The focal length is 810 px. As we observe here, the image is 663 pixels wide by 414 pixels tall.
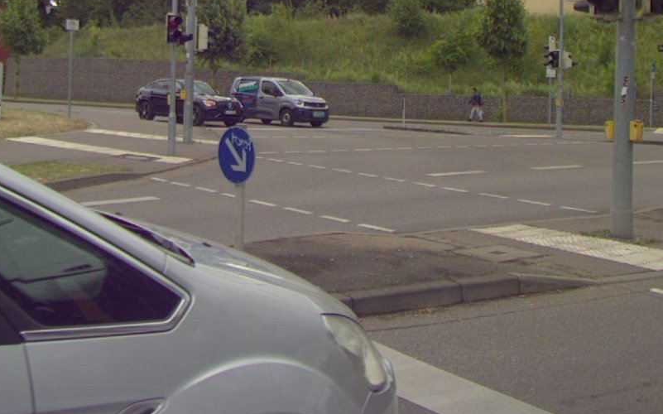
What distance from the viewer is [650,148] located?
21055 mm

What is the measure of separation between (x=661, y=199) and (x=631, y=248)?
348cm

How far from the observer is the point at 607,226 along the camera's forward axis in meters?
9.32

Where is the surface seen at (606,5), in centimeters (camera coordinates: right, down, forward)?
(285, -206, 892)

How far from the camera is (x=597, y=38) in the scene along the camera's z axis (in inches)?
1806

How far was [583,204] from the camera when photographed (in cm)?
1149

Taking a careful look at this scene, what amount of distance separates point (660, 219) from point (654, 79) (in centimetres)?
3410

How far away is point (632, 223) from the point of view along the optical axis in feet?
32.3

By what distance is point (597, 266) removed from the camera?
759 centimetres

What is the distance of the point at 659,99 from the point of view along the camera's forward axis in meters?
40.6

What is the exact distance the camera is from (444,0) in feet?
212

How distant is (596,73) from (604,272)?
39.5 meters

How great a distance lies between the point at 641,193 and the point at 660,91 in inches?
1184

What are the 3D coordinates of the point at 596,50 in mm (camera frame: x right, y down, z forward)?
(13997, -8232, 45636)

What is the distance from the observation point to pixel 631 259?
793 centimetres

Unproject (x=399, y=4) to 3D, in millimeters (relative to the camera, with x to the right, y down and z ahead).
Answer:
(4095, -12103, 50751)
